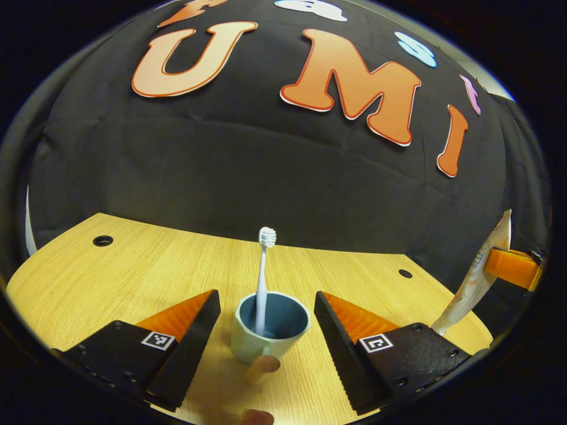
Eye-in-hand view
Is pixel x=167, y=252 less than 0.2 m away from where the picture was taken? nope
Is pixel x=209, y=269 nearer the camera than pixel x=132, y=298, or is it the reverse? pixel x=132, y=298
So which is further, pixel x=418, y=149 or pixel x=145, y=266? pixel x=418, y=149
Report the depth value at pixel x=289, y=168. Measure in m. ~0.448 m
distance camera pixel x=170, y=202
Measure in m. ~0.436 m
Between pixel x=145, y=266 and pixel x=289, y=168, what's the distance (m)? ~0.414 m
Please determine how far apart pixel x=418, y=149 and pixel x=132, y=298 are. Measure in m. ~0.830 m
